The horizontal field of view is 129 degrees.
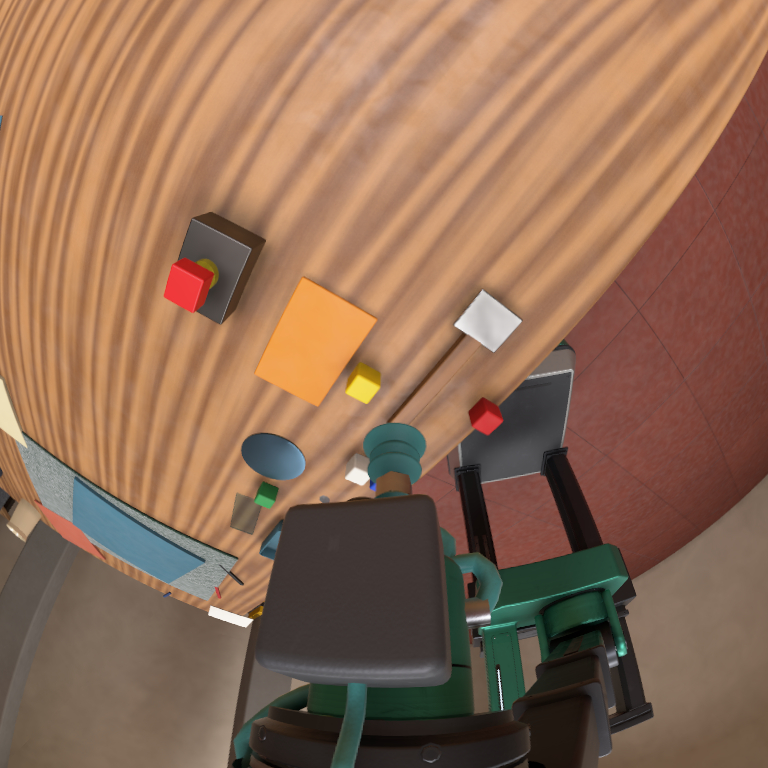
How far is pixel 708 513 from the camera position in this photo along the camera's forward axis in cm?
212.0

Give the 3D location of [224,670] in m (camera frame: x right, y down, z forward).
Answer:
(-1.607, 2.887, 2.319)

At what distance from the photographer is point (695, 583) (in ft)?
6.99

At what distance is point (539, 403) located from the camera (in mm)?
1040

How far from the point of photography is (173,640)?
7.406ft

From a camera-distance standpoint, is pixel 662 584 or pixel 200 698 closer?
pixel 200 698

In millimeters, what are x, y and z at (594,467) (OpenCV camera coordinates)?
(1163, 461, 1604)

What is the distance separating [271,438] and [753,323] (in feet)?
7.38

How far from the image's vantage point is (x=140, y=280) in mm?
323

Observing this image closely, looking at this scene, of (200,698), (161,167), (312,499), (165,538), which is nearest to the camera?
(161,167)

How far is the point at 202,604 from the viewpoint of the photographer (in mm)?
1039

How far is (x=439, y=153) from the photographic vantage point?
0.26 metres

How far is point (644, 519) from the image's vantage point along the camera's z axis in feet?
6.58

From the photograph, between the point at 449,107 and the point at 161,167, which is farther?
the point at 161,167

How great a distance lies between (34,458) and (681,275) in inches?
89.99

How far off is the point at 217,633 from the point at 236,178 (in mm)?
3964

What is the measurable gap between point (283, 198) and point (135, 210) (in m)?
0.18

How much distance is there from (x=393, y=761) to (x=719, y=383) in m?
2.25

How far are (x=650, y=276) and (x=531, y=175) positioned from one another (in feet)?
3.86

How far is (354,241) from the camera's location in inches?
12.08

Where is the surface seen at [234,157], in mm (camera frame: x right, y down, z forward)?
(-143, -216, 255)

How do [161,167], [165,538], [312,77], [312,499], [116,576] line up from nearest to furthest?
1. [312,77]
2. [161,167]
3. [312,499]
4. [165,538]
5. [116,576]

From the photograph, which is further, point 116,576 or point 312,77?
point 116,576
